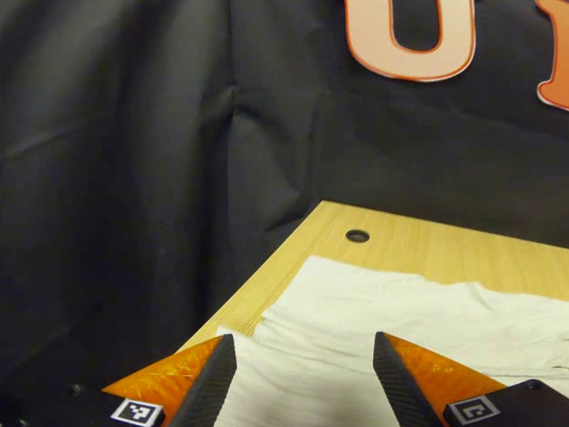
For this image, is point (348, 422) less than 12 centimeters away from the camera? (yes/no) no
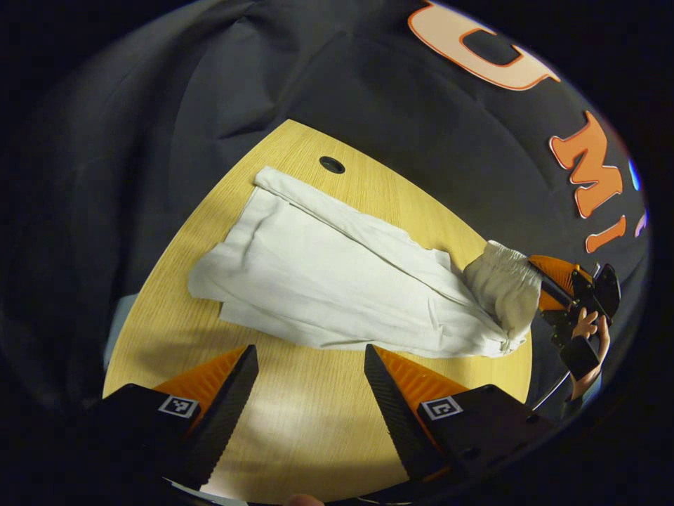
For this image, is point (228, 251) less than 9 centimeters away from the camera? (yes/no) no
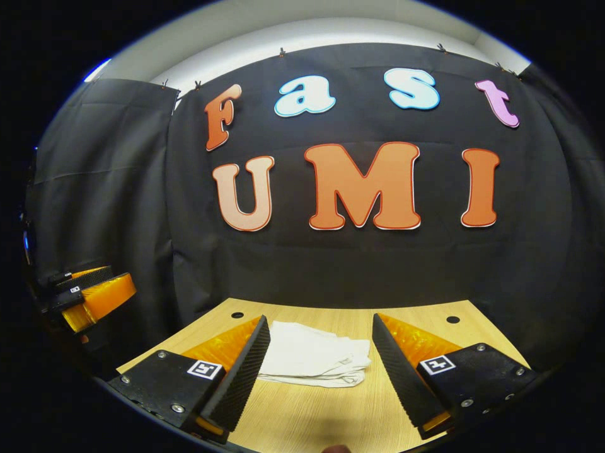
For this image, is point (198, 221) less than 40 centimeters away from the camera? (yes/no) no
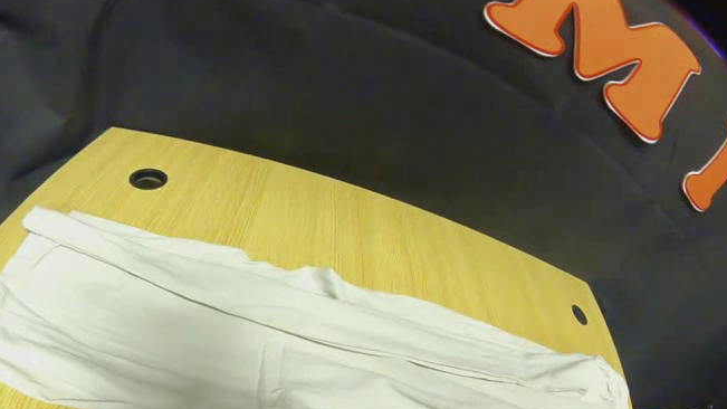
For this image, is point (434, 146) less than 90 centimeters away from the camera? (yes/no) yes
